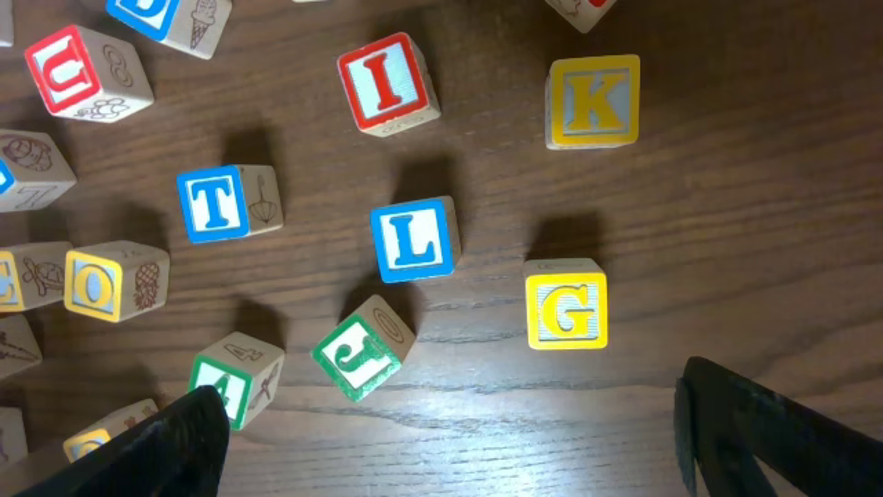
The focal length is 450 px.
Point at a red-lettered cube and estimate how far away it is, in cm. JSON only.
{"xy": [384, 75], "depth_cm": 16.9}
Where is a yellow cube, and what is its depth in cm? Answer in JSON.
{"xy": [566, 282], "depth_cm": 17.0}
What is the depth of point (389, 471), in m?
0.23
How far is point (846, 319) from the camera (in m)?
0.18
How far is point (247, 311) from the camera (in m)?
0.23
